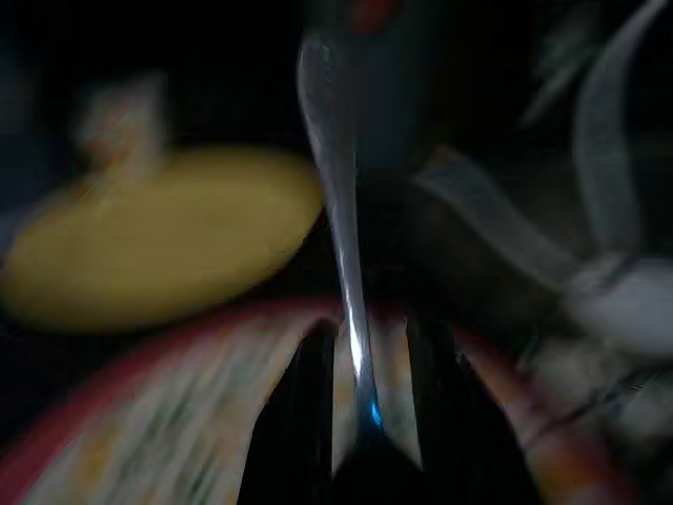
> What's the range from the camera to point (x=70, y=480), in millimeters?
161 millimeters
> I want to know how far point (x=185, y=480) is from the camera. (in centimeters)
15.8 centimeters
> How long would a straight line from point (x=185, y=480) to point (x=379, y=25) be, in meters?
0.348 meters
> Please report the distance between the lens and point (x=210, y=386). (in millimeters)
191 millimeters
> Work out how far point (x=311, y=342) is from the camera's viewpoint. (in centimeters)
9.7 centimeters
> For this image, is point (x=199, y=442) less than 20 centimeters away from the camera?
Yep
